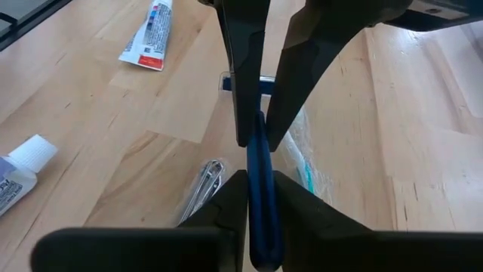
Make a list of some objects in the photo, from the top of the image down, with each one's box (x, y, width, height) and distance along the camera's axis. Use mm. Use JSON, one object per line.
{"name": "white toothpaste tube", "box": [118, 0, 54, 71], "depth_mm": 222}
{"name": "white toothpaste tube", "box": [0, 134, 57, 82], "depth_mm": 135}

